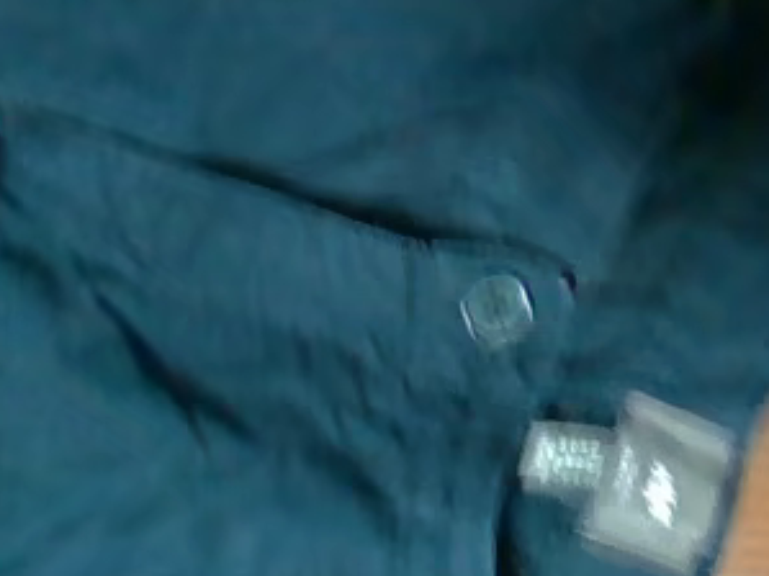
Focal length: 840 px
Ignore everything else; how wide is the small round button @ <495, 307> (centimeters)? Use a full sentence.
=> Edge to edge, the small round button @ <495, 307> spans 1.9 centimeters.
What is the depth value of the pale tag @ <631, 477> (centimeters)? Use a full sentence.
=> The depth of the pale tag @ <631, 477> is 21.7 centimeters.
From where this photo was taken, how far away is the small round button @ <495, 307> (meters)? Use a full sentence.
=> In this image, the depth of the small round button @ <495, 307> is roughly 0.230 meters.
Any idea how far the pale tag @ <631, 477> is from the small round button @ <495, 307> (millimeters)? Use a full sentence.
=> Going straight from the pale tag @ <631, 477> to the small round button @ <495, 307> covers 58 millimeters.
